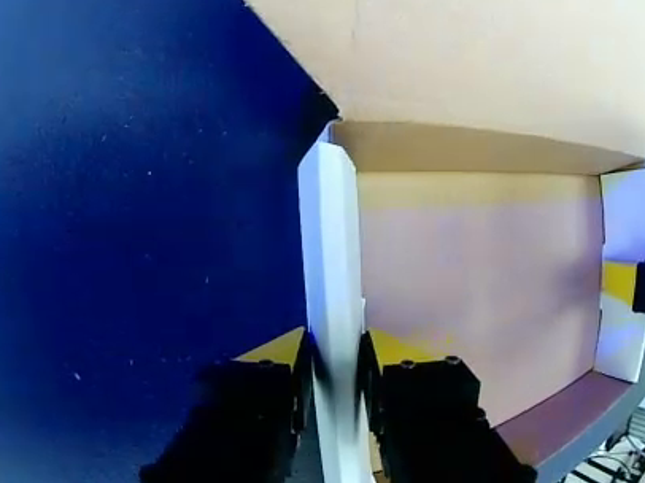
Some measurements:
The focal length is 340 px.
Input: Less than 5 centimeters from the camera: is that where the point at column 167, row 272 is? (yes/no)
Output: No.
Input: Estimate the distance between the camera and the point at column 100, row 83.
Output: 9 centimeters from the camera.
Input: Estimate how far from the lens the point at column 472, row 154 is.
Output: 11 centimeters.
